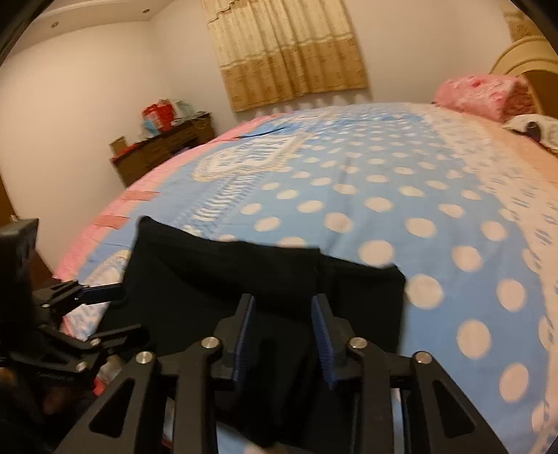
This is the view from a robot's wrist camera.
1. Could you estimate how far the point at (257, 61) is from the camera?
6.1 feet
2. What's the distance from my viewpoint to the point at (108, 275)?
1.0 feet
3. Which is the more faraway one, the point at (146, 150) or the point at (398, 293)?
the point at (146, 150)
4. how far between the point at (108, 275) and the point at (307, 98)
7.6 feet
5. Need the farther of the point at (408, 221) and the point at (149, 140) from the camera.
the point at (149, 140)
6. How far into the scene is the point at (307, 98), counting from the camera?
6.7 feet
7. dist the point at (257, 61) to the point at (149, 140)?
4.4 feet
